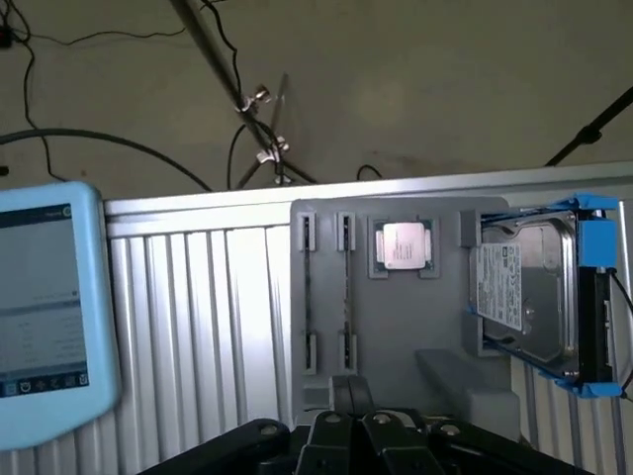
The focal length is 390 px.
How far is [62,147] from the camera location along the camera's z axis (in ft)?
4.079

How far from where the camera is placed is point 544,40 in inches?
48.96

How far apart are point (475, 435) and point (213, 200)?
0.327m

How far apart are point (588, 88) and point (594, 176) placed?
3.714 ft

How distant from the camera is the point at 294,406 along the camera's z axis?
14.35 inches

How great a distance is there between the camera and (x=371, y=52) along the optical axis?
1245 mm

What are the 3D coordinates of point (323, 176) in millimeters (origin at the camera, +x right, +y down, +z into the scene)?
(26, -205, 1221)

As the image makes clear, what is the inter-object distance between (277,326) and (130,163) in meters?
1.075

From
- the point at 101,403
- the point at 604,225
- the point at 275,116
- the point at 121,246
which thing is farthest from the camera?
the point at 275,116

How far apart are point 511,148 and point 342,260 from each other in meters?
1.090

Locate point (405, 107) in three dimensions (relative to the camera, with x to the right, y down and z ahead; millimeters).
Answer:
(284, -428, 1234)

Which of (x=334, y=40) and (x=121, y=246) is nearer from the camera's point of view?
(x=121, y=246)

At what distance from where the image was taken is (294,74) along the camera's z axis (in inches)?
48.84

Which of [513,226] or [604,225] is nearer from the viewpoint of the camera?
[604,225]

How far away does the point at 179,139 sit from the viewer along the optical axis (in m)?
1.234

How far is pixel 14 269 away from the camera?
34.8cm

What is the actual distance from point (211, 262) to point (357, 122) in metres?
0.969

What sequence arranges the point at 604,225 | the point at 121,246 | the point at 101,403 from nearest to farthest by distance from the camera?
the point at 604,225, the point at 101,403, the point at 121,246

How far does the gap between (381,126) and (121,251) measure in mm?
1013

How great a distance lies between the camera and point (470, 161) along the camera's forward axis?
4.014 ft

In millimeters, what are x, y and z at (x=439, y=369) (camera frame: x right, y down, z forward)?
(97, 99, 302)

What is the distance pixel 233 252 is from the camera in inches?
15.00
